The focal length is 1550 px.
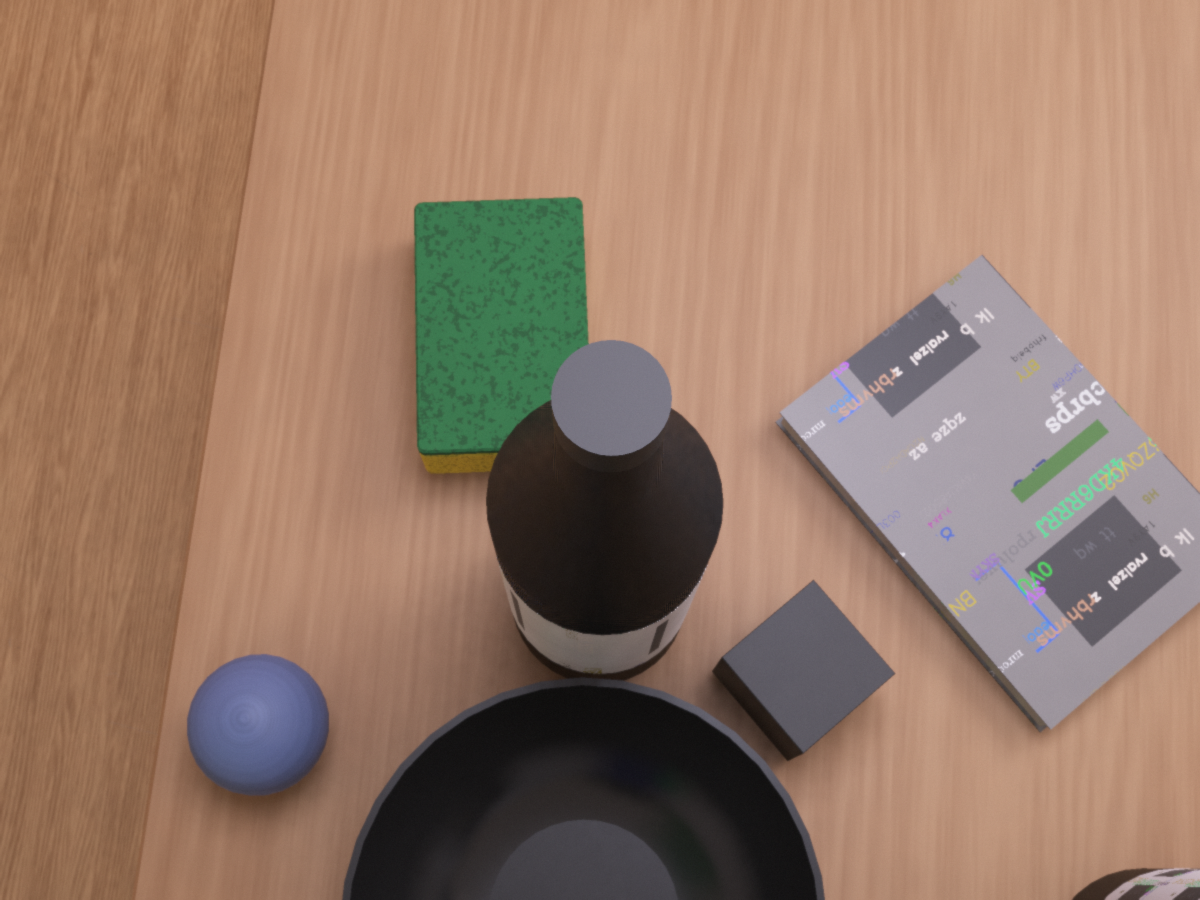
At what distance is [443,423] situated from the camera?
65.5cm

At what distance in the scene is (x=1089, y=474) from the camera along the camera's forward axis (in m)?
0.68

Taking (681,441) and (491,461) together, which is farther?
(491,461)

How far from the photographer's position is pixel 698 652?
671mm

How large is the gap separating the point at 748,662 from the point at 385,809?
15.4 cm

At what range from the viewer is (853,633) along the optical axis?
0.62 m

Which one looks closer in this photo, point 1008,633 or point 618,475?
point 618,475

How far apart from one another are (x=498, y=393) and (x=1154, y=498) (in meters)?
0.29

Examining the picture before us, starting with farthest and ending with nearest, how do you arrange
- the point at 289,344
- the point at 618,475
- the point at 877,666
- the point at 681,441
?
1. the point at 289,344
2. the point at 877,666
3. the point at 681,441
4. the point at 618,475

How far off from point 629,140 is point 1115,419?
255mm

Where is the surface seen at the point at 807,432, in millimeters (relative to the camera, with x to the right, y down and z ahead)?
(91, -8, 680)

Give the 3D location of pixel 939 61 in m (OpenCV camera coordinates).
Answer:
(0.163, -0.186, 0.744)

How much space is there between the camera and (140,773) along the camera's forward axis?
48.97 inches

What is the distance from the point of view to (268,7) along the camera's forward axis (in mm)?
1420

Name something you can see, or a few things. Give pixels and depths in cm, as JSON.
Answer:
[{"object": "block", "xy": [802, 671], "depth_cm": 62.0}, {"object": "ball", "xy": [257, 725], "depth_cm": 60.5}]

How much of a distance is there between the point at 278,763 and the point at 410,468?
14.6 centimetres

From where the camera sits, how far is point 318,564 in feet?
2.23

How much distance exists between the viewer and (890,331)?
0.69 meters
